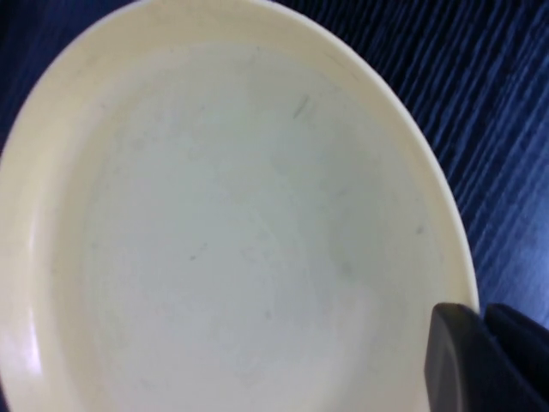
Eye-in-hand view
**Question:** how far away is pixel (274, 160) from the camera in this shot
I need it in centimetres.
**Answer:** About 18.8 centimetres.

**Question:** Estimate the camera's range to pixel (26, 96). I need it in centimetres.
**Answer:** About 22.9 centimetres.

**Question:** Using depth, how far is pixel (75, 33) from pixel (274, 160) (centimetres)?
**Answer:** About 11.2 centimetres.

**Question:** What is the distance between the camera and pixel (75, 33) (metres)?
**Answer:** About 0.227 metres.

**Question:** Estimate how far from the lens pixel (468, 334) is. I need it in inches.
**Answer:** About 3.7 inches.

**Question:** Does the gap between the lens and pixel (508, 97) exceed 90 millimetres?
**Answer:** Yep.

